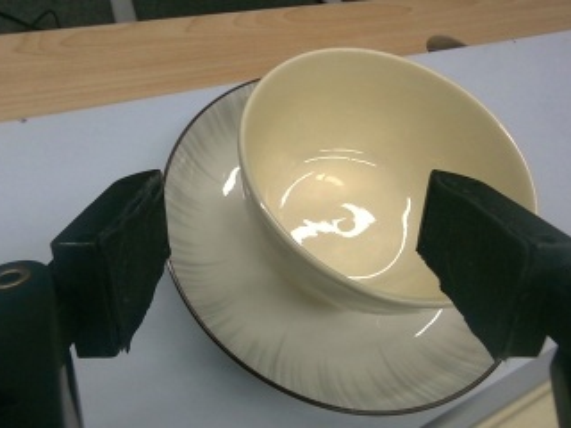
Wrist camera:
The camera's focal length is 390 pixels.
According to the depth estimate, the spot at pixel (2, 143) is 8 inches from the camera.
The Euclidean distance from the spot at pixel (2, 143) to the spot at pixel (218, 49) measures 7 inches.
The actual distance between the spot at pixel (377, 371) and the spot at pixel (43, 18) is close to 57 inches.
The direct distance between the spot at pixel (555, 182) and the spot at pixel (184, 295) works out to 10 inches.
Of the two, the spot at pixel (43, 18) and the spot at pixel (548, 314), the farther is the spot at pixel (43, 18).
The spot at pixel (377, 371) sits 7 inches from the camera.
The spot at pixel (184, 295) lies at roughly 6 inches from the camera.
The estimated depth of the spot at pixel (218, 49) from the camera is 12 inches.
